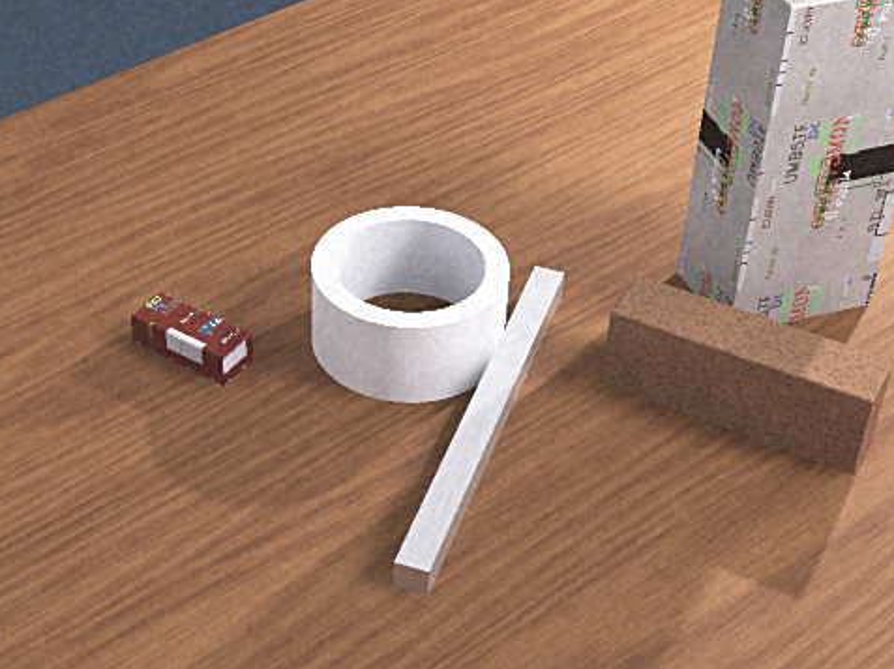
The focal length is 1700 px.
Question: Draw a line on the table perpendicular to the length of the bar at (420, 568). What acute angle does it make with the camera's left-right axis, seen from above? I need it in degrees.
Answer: 16 deg.

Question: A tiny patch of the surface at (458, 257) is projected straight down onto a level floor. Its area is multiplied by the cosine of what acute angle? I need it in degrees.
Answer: 90 deg.

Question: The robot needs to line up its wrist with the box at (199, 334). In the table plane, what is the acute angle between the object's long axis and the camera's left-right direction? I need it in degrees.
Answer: 32 deg.

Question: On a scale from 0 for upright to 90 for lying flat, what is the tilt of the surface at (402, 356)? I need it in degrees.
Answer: 0 deg.

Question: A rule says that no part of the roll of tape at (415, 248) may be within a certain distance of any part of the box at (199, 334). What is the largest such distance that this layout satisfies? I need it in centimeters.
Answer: 3.2 centimetres.

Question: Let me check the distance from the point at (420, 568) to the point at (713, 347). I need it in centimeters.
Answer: 18.2 centimetres.

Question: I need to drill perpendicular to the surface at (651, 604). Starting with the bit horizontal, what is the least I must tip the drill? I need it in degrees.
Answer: 90 deg.

